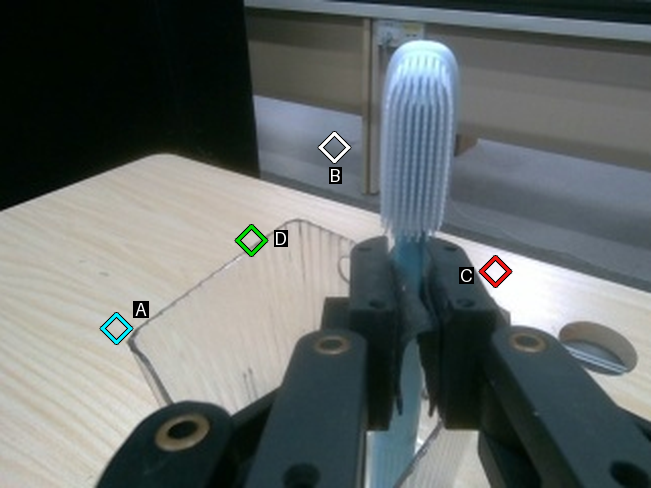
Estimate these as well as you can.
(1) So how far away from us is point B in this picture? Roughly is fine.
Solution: 213 centimeters
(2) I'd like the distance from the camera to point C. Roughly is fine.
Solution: 35 centimeters
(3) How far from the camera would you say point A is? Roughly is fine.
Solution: 32 centimeters
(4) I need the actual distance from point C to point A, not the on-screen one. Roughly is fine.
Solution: 29 centimeters
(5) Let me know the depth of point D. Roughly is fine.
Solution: 41 centimeters
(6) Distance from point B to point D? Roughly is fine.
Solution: 179 centimeters
